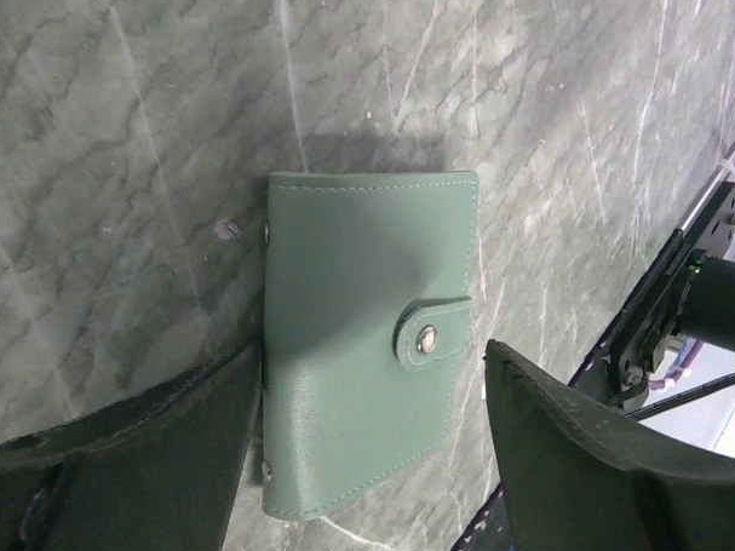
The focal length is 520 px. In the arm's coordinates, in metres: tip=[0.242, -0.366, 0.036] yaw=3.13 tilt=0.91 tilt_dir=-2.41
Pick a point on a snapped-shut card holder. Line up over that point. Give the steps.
Snapped-shut card holder: pixel (357, 297)
Going straight down, the gripper lands at: (355, 342)
Gap right in the picture ~ 0.001 m
Gap up in the picture ~ 0.014 m
Picture right, in the arm's axes = (cos(yaw), sin(yaw)) = (cos(3.13), sin(3.13)) = (-1.000, 0.012)
Picture up, in the arm's axes = (-sin(yaw), cos(yaw)) = (-0.012, -1.000)
Move = gap right * picture right + gap up * picture up = 0.001 * (-1.000, 0.012) + 0.014 * (-0.012, -1.000) = (-0.001, -0.014) m
Target = tip + move = (0.242, -0.366) + (-0.001, -0.014) = (0.241, -0.380) m
Length of the move = sqrt((-0.001)**2 + (-0.014)**2) = 0.014 m
Lined up already (within 0.02 m)? 0.014 < 0.02, so yes
